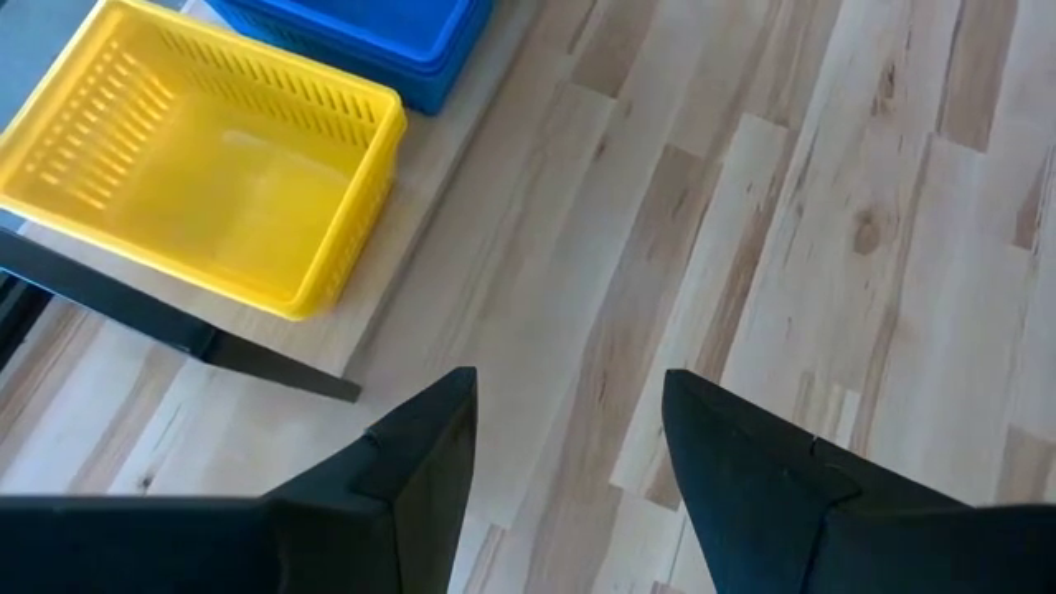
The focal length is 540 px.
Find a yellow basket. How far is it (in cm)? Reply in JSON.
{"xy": [200, 183], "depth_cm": 30.8}
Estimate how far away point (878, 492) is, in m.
0.060
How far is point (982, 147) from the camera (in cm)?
39.6
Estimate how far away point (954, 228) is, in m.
0.378
